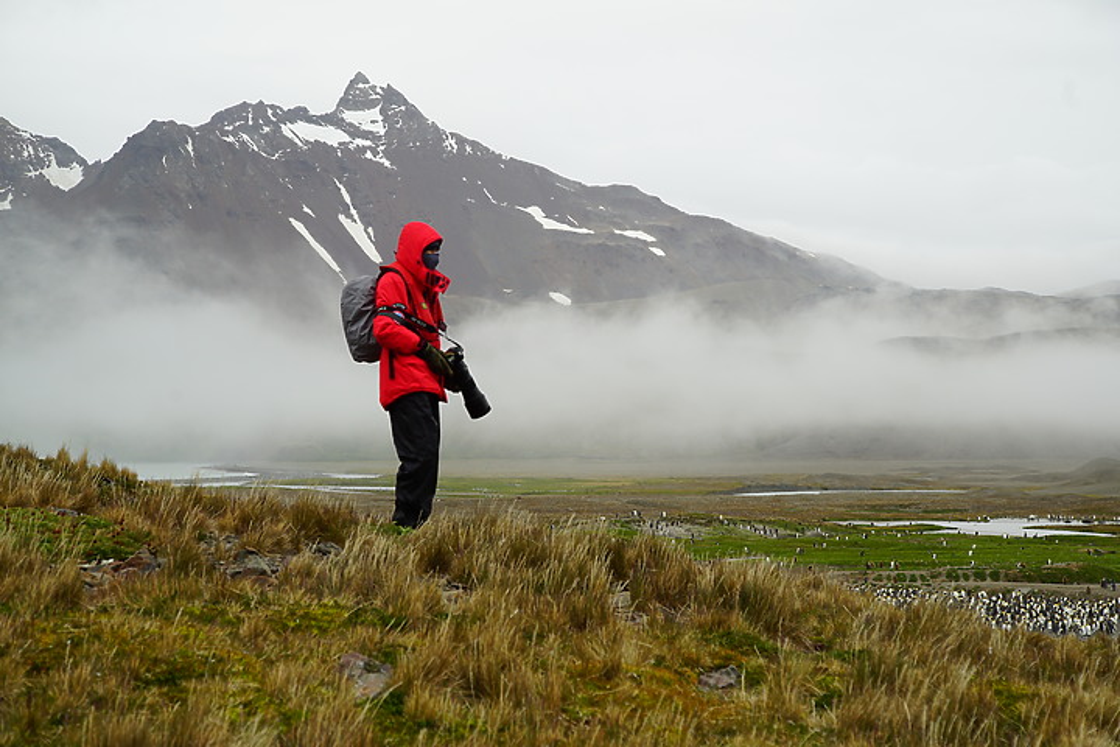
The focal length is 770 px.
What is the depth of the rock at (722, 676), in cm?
512.5
